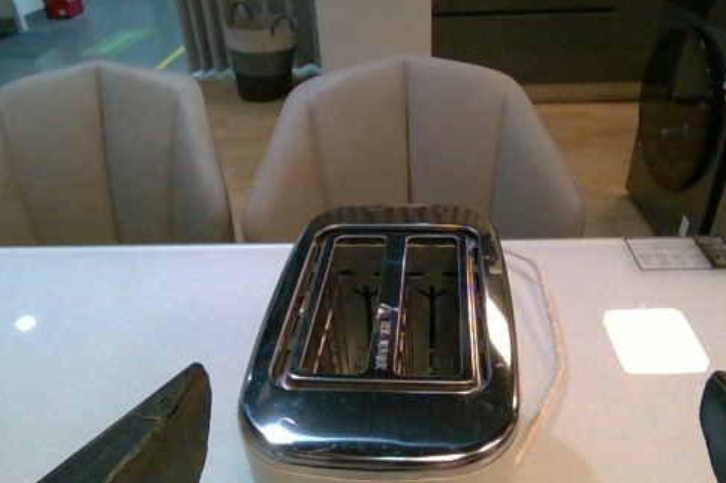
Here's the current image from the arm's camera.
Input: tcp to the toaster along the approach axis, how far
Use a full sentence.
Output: In the gripper's forward direction, the gap from the tips to the toaster measures 6.0 inches.
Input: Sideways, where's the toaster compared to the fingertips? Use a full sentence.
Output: The left/right displacement of the toaster relative to the tool tip is 0.8 inches left.
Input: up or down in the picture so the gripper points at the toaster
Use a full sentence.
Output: As shown by the wrist cam, the gripper reaches the toaster in aim by moving down.
